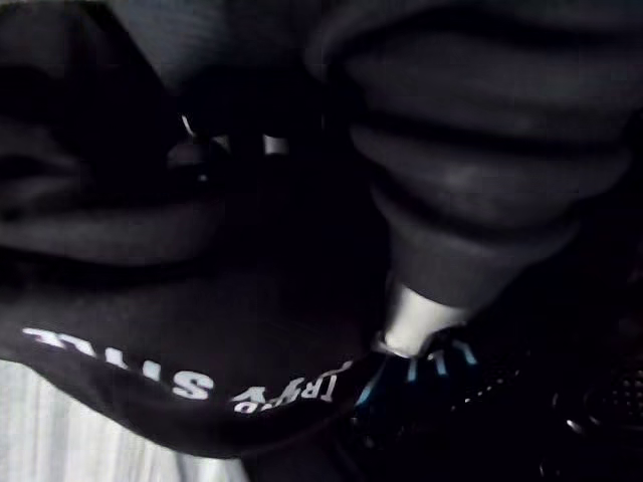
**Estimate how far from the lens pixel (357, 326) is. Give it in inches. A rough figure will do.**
4 inches

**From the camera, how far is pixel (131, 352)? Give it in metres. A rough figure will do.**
0.07 metres

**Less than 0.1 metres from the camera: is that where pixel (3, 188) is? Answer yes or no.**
Yes

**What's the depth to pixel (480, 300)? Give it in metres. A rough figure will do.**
0.08 metres

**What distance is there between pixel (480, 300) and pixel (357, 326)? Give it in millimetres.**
36 millimetres

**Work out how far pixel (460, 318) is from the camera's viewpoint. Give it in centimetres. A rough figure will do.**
8 centimetres

